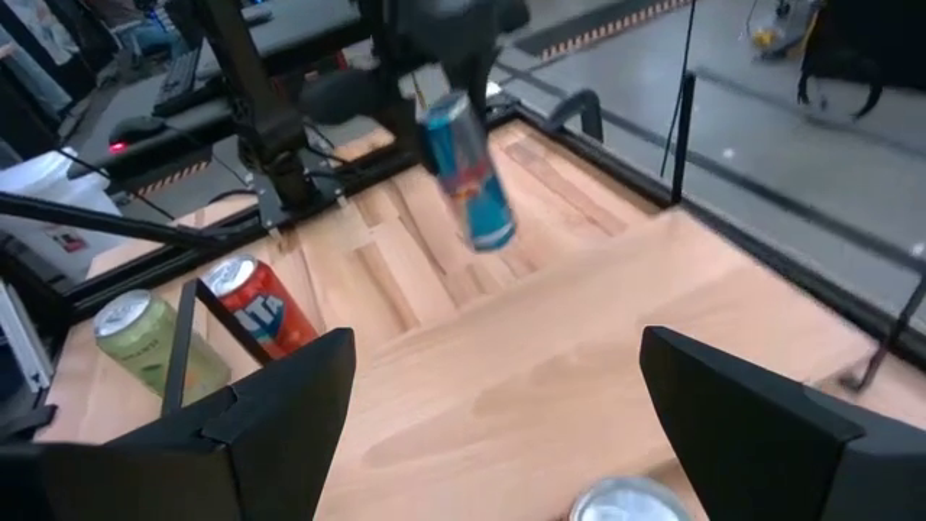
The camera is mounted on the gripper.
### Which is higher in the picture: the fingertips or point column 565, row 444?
the fingertips

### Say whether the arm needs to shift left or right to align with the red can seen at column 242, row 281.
left

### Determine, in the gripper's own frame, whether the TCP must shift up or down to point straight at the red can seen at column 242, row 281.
down

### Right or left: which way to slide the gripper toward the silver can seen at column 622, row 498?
right

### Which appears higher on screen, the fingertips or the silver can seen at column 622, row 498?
the fingertips

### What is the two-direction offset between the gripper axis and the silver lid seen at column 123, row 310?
left by 313 millimeters, down by 130 millimeters

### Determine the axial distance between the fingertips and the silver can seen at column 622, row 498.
approx. 65 millimeters

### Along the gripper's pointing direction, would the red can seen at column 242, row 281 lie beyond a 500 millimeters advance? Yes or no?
no

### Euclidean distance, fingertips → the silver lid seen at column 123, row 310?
approx. 440 millimeters

